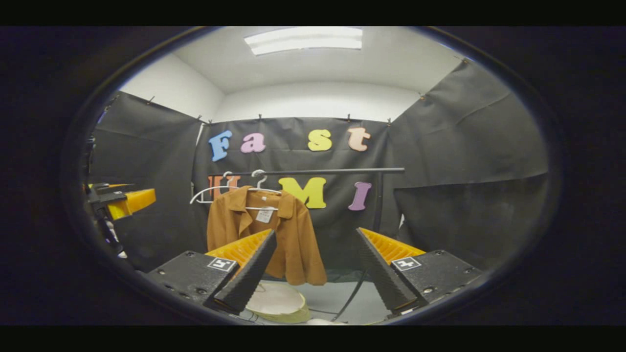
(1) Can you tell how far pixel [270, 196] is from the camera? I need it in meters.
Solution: 0.61
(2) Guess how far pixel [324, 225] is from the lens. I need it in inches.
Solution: 45
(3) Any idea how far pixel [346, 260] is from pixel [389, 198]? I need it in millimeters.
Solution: 696
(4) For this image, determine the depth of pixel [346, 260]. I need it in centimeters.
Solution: 115
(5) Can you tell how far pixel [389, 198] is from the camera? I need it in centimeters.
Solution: 107
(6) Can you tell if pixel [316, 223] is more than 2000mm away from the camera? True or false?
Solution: False.
